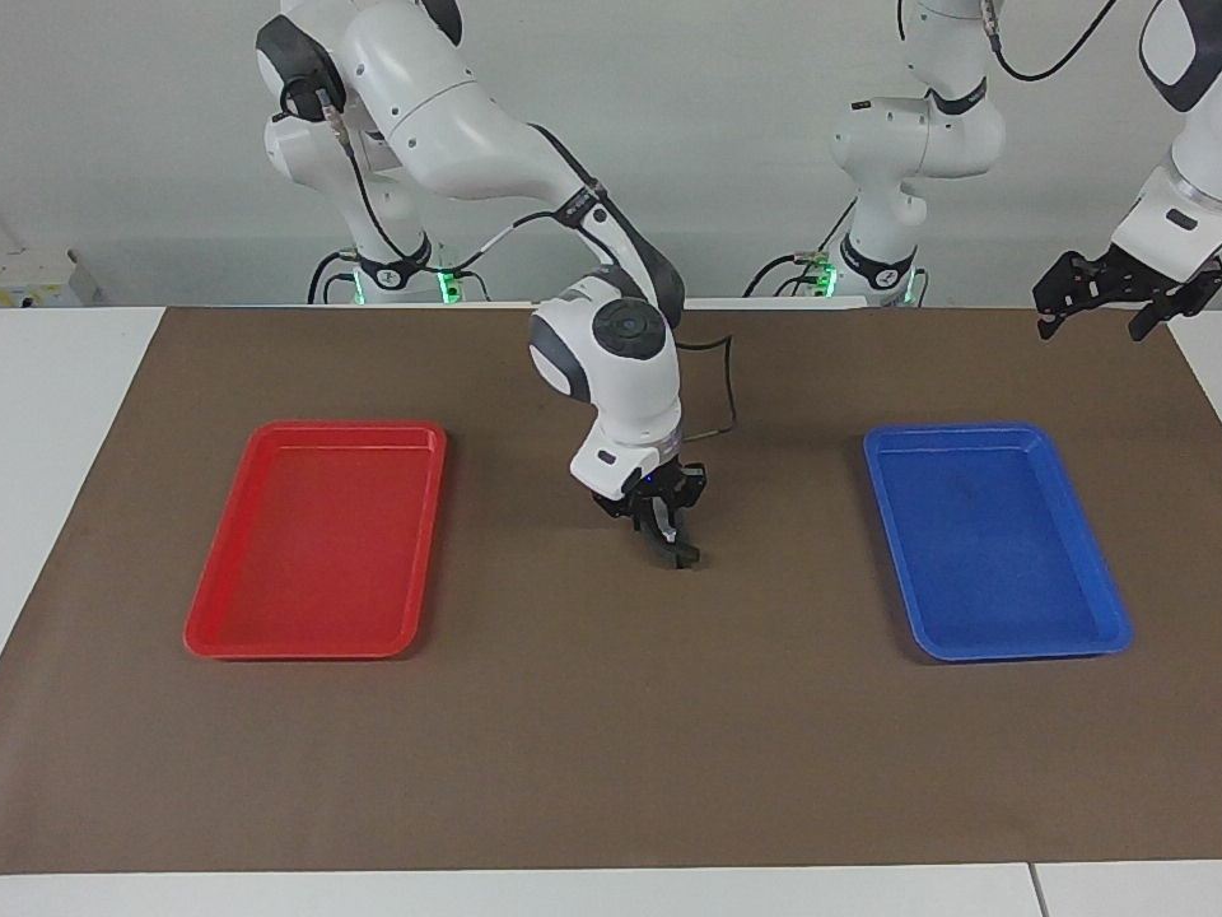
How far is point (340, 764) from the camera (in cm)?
83.7
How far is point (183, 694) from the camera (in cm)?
87.6
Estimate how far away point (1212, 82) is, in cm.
55.8
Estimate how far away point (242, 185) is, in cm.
174.5
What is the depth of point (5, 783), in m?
0.816
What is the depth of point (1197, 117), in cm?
57.7
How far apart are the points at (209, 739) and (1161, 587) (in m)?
1.139
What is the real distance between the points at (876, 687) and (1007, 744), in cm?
14.7
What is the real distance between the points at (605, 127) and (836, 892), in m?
1.471
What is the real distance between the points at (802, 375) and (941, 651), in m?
0.449
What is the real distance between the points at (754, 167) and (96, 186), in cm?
146.4
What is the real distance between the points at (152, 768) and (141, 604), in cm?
20.4
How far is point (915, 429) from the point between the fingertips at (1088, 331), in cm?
31.8
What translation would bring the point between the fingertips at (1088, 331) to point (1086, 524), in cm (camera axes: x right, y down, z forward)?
12.4, 21.1, 22.3
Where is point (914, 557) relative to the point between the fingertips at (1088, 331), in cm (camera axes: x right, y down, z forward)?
-10.5, 25.1, 20.0
